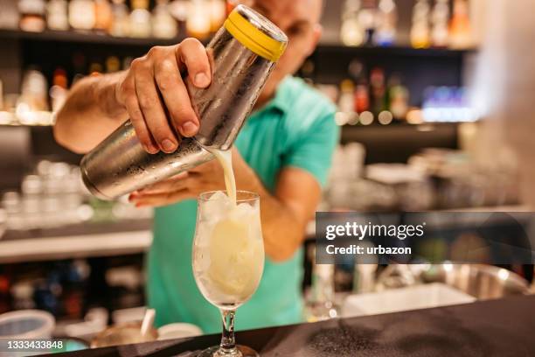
Question: What's the range from the camera to the shirt sleeve at (315,149)?
Options: 1.04 m | 1.91 m
Answer: 1.91 m

Question: depth of the metal bowl
Options: 1.03 m | 1.94 m | 3.65 m | 0.55 m
Answer: 1.94 m

Question: What is the distance between the camera and the liquor bottle at (378,90)?
Options: 11.08 m | 6.40 m | 3.69 m | 19.18 m
Answer: 3.69 m

